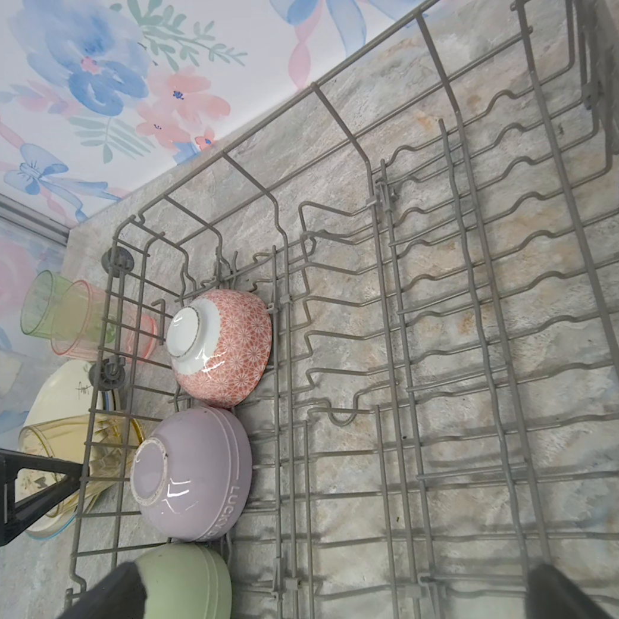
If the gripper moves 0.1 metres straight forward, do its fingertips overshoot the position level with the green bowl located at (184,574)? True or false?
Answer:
False.
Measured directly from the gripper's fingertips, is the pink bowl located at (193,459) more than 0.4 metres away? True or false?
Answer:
False.
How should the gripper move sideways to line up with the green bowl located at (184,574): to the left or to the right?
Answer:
Left.
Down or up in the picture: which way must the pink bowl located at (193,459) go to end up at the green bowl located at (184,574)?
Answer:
Down.
